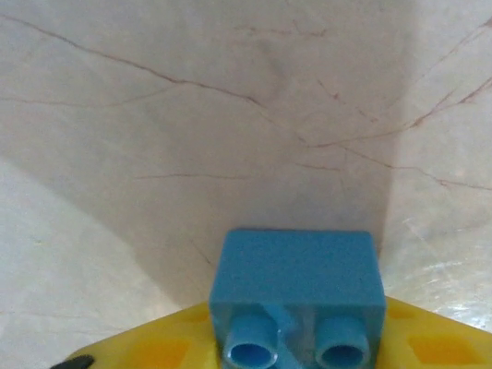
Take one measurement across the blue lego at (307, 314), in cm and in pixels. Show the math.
Actual size ≈ 3.1 cm
Edges: (211, 314), (384, 314)
Size in pixels = 384 - 211 = 173 px
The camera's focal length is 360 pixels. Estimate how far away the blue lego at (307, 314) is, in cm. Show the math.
Depth = focal length * actual size / size in pixels = 360 * 3.1 / 173 = 6.5 cm
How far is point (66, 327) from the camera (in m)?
0.11
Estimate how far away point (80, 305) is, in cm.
9.9
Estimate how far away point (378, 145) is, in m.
0.07
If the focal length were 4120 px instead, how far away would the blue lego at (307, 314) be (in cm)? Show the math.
Depth = focal length * actual size / size in pixels = 4120 * 3.1 / 173 = 73.8 cm
